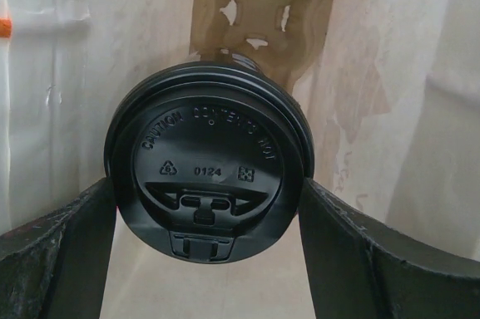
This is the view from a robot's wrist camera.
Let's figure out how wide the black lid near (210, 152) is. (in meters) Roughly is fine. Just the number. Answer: 0.08
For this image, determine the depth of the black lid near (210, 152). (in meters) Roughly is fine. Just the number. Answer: 0.14
